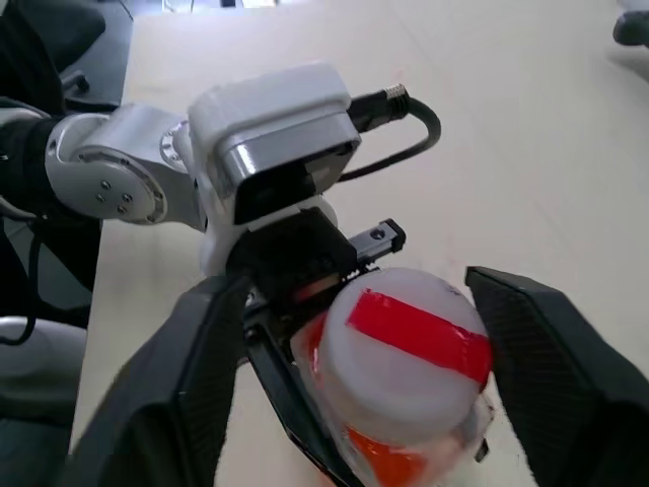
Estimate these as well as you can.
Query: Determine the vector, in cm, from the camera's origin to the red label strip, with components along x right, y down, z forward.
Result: (2.3, 2.0, 8.9)
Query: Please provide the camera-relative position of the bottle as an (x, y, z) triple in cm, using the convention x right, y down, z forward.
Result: (1.6, 2.6, 8.7)
